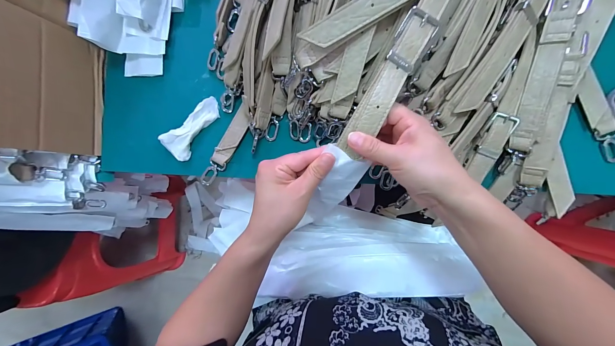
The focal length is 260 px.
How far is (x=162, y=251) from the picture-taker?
102.0 cm

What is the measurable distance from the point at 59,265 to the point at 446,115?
91.6 cm

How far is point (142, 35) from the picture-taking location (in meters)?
0.362

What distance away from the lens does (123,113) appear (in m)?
0.387

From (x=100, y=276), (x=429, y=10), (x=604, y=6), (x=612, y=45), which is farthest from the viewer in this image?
(x=100, y=276)

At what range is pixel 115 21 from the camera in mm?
349

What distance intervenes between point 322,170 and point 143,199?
592 millimetres

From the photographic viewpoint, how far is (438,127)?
29.8 cm

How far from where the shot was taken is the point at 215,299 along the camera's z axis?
28.9cm

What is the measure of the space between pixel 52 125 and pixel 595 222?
5.347ft

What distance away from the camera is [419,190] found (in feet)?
0.768

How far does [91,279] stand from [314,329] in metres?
0.834

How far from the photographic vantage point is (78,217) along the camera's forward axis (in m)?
0.588

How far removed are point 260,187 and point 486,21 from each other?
27.7 centimetres

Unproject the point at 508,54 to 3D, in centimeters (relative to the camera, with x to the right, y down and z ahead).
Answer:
(21.0, -12.4, 27.2)

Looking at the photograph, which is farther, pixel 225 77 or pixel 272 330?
pixel 225 77

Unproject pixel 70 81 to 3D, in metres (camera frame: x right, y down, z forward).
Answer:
(-0.323, -0.125, 0.355)

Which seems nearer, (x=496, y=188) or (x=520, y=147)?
(x=520, y=147)

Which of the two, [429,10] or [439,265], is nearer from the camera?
[429,10]

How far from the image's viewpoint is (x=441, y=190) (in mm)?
224

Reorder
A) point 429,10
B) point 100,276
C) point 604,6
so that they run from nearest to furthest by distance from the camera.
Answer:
point 429,10 → point 604,6 → point 100,276

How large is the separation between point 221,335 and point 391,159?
275mm

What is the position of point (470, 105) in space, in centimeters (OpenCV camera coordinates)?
(17.6, -7.3, 28.2)
